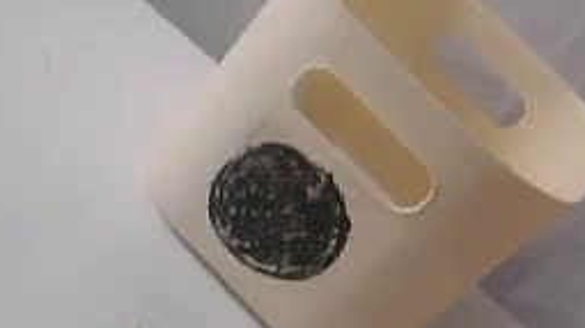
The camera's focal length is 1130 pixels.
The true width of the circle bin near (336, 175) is 0.154 m.
